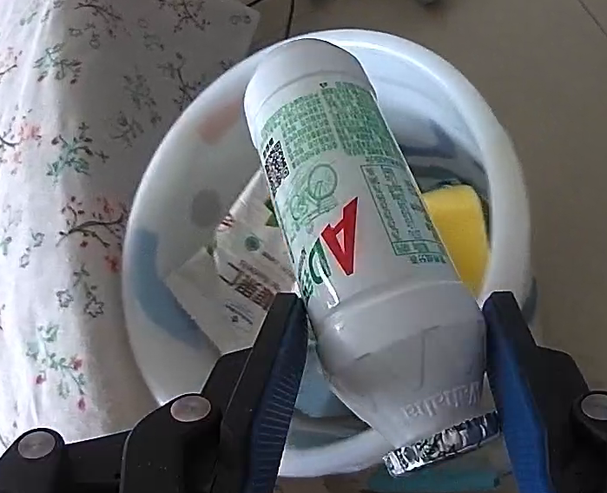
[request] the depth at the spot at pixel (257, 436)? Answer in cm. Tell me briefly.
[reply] Somewhere near 8.1 cm.
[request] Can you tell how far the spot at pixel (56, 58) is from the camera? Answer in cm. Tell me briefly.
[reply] Close to 32.7 cm.
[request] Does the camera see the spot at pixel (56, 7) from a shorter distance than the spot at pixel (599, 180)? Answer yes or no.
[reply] yes
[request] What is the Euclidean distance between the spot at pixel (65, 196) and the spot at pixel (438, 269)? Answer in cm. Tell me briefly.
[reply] About 23.2 cm, straight-line.
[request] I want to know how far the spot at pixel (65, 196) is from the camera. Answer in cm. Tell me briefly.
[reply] 27.5 cm from the camera.
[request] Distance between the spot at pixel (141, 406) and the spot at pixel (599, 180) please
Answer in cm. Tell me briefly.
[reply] About 43.2 cm, straight-line.
